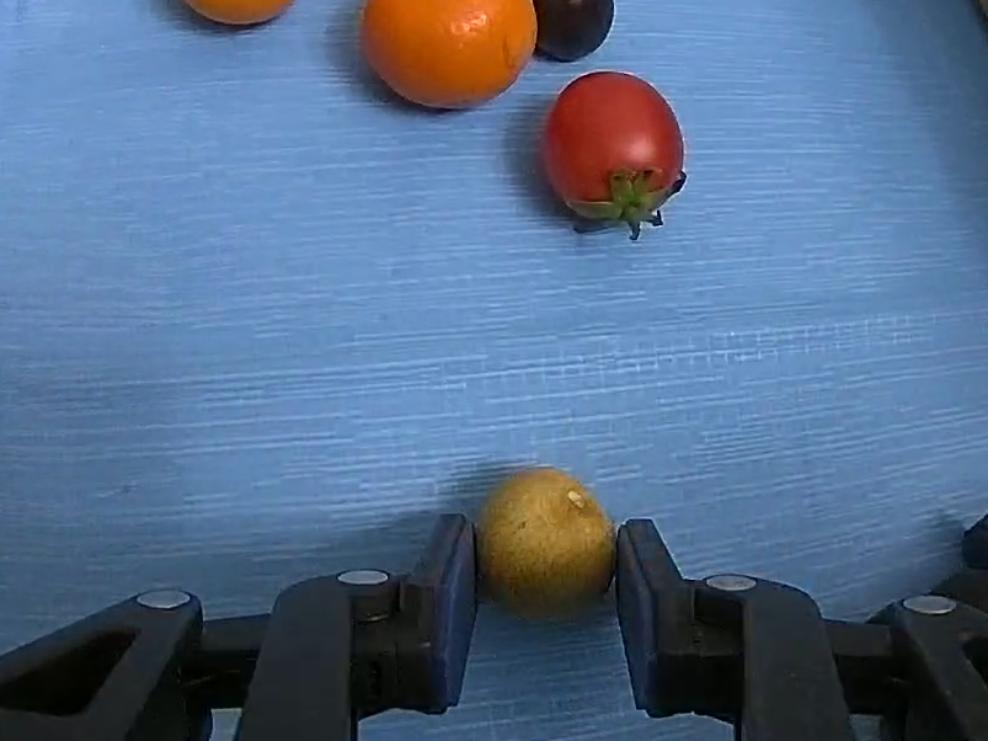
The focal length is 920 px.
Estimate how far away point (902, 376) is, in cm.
21.0
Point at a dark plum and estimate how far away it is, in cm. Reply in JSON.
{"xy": [572, 5], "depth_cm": 21.1}
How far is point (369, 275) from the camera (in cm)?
19.3
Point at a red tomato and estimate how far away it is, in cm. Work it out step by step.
Position in the image: (612, 150)
Endpoints: (592, 222), (636, 76)
Size in the image = sqrt((636 - 592)**2 + (222 - 76)**2) = 152 px
Actual size ~ 3.4 cm
Distance = focal length * actual size / size in the image = 920 * 3.4 / 152 = 20.6 cm
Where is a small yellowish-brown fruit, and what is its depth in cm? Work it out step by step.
Position in the image: (544, 559)
Endpoints: (542, 468), (551, 617)
Size in the image = sqrt((551 - 542)**2 + (617 - 468)**2) = 149 px
Actual size ~ 2.6 cm
Distance = focal length * actual size / size in the image = 920 * 2.6 / 149 = 16.1 cm
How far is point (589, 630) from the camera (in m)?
0.173
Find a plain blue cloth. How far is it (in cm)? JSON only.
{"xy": [357, 360], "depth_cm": 18.5}
